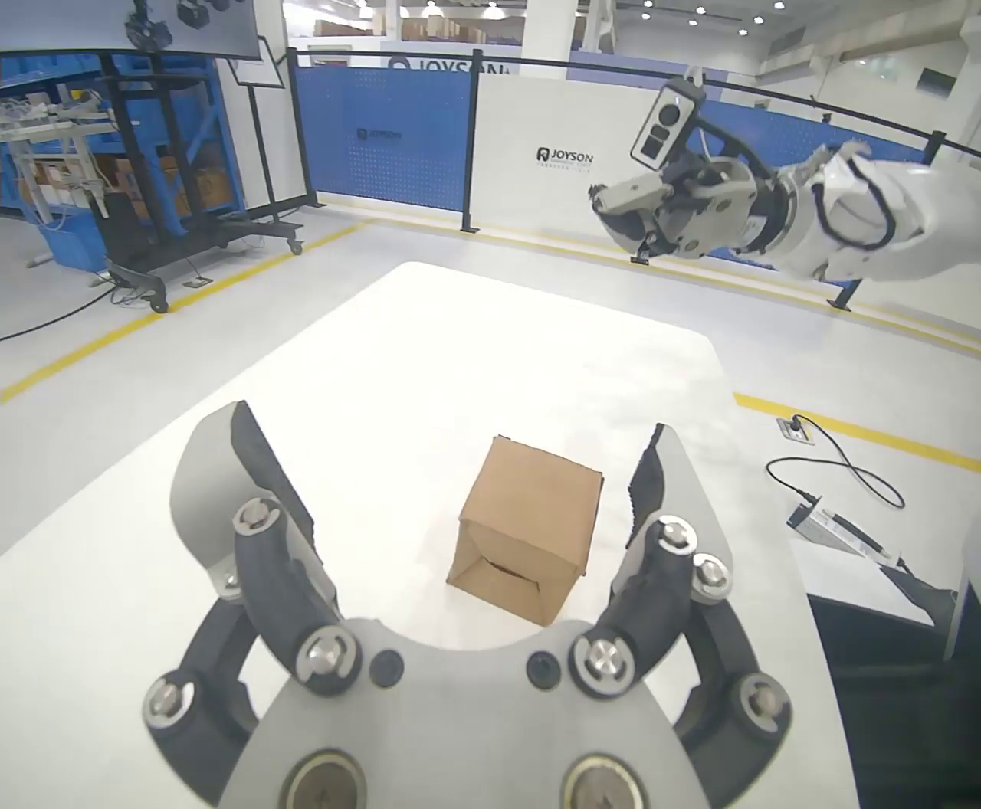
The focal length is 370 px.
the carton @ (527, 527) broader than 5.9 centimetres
yes
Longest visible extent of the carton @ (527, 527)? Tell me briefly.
Somewhere around 11.3 centimetres.
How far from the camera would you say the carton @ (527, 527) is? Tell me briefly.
Looks like 21.3 centimetres.
